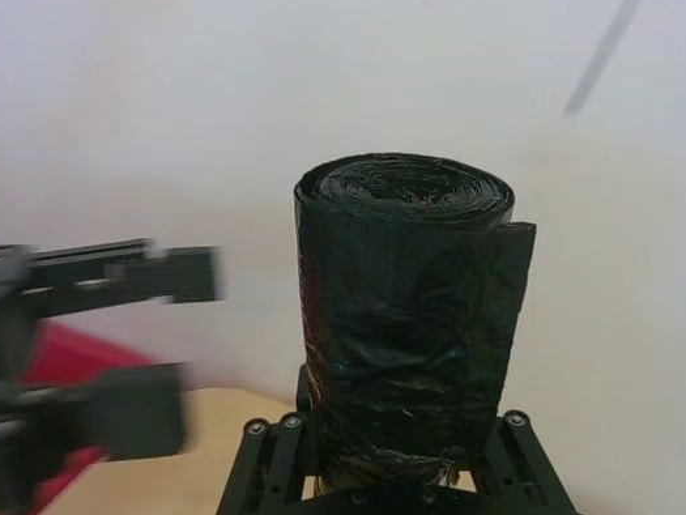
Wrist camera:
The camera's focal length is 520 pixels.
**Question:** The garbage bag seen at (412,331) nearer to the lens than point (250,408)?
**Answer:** yes

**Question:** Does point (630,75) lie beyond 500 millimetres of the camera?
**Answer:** no

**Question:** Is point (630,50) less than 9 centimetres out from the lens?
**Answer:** no

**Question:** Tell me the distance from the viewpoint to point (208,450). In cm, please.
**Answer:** 37.8 centimetres

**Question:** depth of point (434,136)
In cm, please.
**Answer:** 25.0 centimetres

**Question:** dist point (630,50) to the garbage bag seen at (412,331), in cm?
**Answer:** 17.3 centimetres

